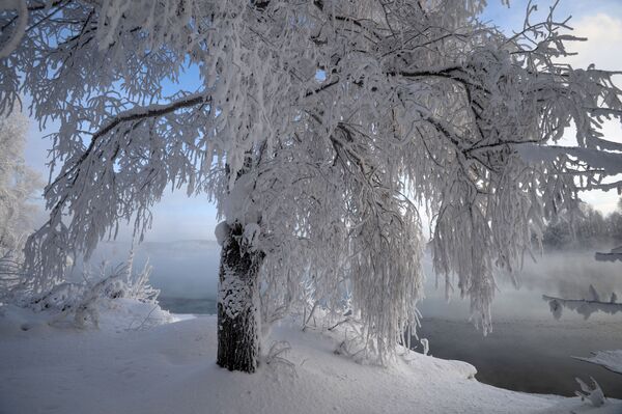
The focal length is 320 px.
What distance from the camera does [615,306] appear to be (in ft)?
7.51

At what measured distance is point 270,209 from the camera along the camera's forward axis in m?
3.97

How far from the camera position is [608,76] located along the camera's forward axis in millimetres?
3029

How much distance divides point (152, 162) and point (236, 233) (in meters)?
1.52

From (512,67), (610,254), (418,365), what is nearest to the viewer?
(610,254)

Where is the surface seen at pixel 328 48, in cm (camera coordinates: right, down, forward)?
(17, -160, 321)

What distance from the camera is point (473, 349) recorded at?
14.6 metres

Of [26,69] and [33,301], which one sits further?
[33,301]

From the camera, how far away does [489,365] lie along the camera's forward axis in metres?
12.6

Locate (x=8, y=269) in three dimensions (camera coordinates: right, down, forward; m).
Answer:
(-6.95, 1.43, 7.34)

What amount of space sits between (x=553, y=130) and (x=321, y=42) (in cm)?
249

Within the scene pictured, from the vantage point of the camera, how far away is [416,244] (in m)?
5.82

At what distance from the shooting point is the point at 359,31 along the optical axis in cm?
385

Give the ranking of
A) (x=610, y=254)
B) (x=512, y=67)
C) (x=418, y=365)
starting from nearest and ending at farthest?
1. (x=610, y=254)
2. (x=512, y=67)
3. (x=418, y=365)

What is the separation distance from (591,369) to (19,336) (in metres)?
18.0

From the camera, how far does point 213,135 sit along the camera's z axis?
2348 millimetres

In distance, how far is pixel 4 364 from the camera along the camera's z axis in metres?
4.98

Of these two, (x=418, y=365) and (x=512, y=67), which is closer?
(x=512, y=67)

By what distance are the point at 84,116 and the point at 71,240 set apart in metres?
1.63

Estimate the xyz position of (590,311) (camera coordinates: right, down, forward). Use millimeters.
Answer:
(2103, 788, 2402)

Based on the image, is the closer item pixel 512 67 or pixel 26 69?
pixel 512 67

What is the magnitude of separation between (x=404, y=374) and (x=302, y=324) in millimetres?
2387

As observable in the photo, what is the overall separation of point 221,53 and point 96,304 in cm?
800
